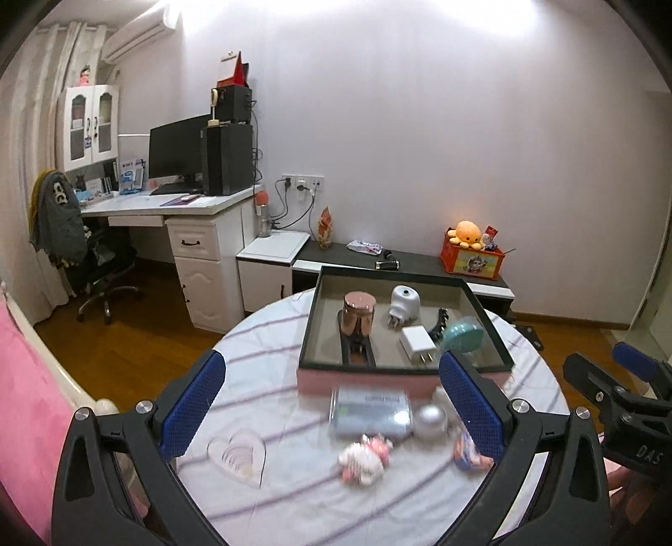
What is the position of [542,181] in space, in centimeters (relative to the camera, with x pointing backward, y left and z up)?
(-112.1, -132.4, 59.3)

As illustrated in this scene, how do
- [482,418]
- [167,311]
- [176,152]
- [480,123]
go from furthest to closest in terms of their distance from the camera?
1. [167,311]
2. [176,152]
3. [480,123]
4. [482,418]

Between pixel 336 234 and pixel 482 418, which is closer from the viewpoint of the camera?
pixel 482 418

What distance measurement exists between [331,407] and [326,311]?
0.684 feet

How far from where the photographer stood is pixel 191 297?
1.27 metres

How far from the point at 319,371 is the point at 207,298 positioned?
3.816 ft

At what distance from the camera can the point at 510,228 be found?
131.5 centimetres

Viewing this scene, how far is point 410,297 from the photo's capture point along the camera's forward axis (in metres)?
0.41

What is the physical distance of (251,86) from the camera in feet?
3.86

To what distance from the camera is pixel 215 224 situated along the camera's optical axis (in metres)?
1.05

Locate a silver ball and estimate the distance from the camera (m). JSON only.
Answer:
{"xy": [429, 420], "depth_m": 0.235}

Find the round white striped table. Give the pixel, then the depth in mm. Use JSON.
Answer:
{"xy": [273, 366], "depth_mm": 332}

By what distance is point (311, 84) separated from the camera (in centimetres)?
114.2

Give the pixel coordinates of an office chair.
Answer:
(89,262)

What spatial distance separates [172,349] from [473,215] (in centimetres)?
188.4

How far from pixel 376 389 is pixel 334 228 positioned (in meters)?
1.32

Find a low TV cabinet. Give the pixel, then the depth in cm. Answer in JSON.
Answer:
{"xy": [419, 265], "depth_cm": 135.7}

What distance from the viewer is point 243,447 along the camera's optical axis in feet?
0.73

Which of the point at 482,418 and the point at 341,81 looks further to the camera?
the point at 341,81

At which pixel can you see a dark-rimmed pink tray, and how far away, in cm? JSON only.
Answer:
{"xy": [402, 370], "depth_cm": 27.1}

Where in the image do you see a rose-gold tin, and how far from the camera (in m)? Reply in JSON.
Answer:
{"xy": [358, 315], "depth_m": 0.357}

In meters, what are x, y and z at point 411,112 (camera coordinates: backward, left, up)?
(-1.137, -0.437, 0.877)

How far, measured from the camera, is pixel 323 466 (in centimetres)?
21.3
